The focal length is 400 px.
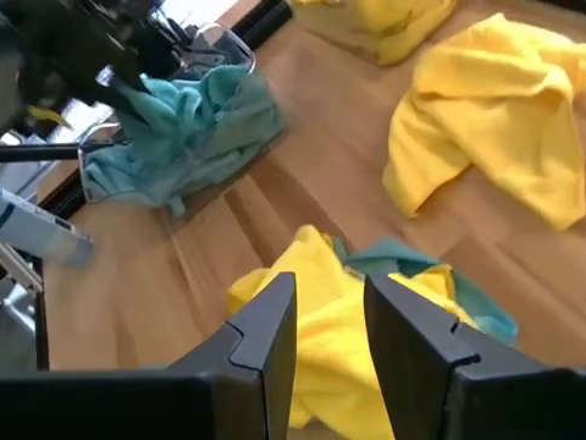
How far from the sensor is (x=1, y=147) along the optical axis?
565mm

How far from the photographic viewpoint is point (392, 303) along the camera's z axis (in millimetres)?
83

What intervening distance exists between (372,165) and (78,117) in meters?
0.537

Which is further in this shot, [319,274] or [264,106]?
[264,106]

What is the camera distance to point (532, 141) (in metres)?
0.335

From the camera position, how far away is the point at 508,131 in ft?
1.131

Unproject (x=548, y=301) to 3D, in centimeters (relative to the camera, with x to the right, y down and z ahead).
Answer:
(18.8, 6.0, 28.5)

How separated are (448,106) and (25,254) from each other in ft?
2.165

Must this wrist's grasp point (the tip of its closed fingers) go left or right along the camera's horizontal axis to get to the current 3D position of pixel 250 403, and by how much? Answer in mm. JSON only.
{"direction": "left", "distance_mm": 18}

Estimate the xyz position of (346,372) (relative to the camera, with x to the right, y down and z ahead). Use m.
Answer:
(0.036, 0.103, 0.266)

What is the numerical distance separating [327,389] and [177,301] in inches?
9.41

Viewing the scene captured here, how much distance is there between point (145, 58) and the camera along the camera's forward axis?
22.41 inches

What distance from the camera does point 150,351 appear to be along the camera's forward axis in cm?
44.5

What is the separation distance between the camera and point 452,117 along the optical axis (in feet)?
1.223

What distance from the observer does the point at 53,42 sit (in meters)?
0.353

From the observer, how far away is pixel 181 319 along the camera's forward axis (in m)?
0.445

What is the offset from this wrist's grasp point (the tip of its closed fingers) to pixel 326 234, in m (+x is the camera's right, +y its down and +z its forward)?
(0.022, -0.004, 0.297)

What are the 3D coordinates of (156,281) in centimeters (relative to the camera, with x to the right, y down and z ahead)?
(-16.9, 7.7, 49.5)

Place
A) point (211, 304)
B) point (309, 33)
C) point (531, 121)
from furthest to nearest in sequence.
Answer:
point (309, 33)
point (211, 304)
point (531, 121)

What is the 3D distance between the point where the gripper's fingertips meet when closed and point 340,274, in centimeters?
22.1

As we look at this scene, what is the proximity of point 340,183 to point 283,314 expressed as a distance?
0.361 m

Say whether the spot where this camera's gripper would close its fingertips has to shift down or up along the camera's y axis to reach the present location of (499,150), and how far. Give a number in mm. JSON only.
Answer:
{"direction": "up", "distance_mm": 79}

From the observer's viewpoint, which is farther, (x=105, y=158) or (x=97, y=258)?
(x=97, y=258)

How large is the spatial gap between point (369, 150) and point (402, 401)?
0.376m

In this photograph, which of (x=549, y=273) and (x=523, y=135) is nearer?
(x=549, y=273)

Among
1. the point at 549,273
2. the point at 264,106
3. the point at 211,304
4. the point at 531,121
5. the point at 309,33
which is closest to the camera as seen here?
the point at 549,273

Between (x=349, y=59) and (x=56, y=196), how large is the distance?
54.7 cm
